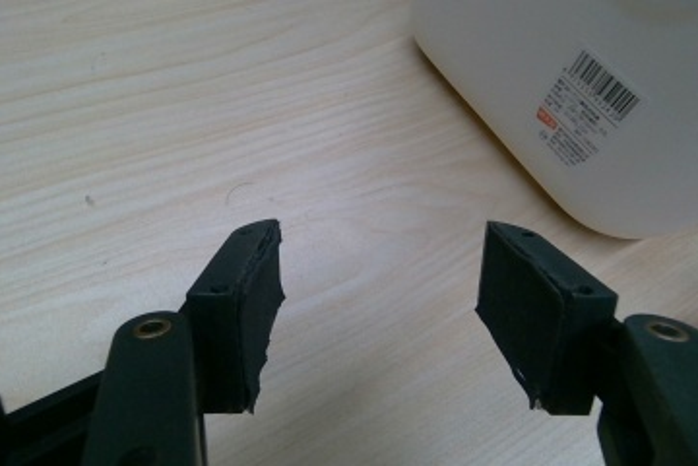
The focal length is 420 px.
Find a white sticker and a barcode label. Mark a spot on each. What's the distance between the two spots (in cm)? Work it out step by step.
White sticker: pixel (588, 105), depth ≈ 13.9 cm
Barcode label: pixel (588, 72), depth ≈ 13.5 cm
Difference across the image ≈ 1.0 cm
Depth difference = 13.9 - 13.5 = 0.4 cm
Total distance = sqrt(difference across the image^2 + depth difference^2) = sqrt(1.0^2 + 0.4^2) = 1.1 cm
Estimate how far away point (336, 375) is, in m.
0.14
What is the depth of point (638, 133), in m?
0.13
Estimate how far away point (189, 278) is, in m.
0.15
